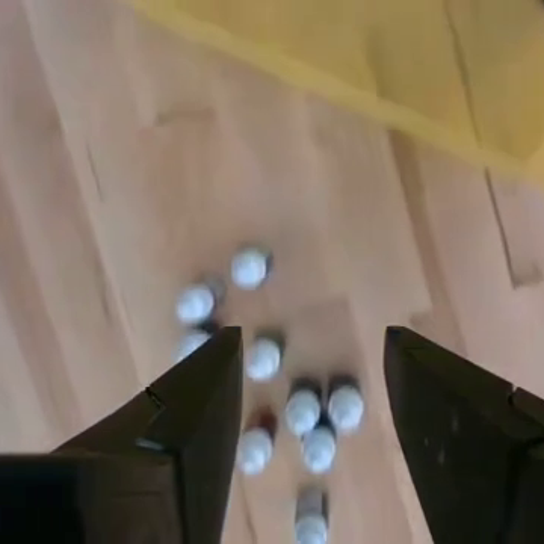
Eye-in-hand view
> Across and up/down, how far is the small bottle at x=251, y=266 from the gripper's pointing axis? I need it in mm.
left by 23 mm, then down by 28 mm
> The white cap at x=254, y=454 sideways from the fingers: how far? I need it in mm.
left by 22 mm
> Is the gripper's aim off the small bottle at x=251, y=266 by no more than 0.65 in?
no
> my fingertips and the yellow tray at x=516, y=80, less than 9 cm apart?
no
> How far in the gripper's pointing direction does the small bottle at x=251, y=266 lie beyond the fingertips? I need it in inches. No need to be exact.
5 in
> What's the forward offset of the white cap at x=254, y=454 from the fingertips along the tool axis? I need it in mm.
107 mm
